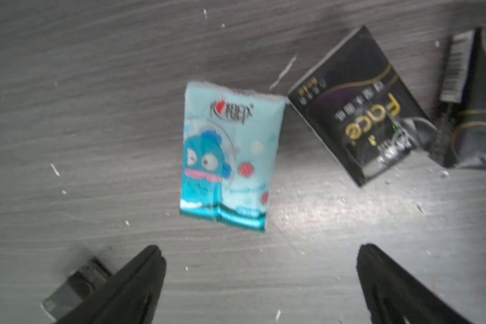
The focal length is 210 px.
Measured at the fingertips, my distance to the blue packet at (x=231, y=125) is 5.9 cm.
